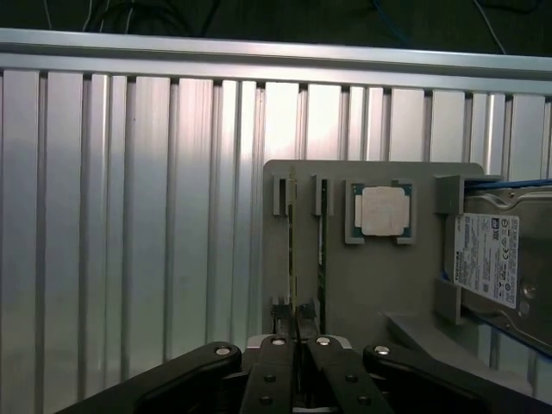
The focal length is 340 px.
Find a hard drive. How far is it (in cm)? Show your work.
Location: (498, 241)
Opposite edges: (498, 183), (498, 328)
Span in the image = 328 − 183 = 145 px
Physical span ≈ 10.6 cm
Distance = focal length × physical span / span in the image = 340 × 10.6 / 145 = 24.9 cm
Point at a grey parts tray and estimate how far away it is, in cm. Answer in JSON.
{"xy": [376, 275], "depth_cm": 31.4}
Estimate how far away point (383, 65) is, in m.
0.318
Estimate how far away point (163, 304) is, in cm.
31.8
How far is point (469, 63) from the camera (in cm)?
31.9
